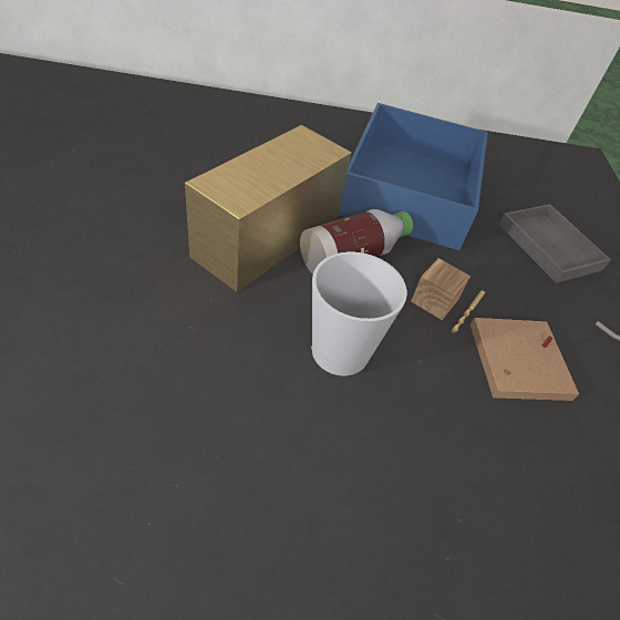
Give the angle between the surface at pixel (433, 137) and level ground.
90 deg

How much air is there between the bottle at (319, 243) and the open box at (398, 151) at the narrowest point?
0.5 cm

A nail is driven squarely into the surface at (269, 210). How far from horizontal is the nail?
0 deg

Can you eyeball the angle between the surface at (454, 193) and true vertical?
90 deg

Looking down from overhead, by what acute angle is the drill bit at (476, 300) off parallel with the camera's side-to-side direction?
54 deg

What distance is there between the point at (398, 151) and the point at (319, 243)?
31.7 cm

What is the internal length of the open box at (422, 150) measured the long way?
19.3 cm

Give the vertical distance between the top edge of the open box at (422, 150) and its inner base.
5.9 cm

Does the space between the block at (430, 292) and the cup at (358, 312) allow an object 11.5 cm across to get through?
no

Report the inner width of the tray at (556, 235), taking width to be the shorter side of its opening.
7.7 cm

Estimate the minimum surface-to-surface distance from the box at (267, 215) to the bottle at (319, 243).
0.7 cm

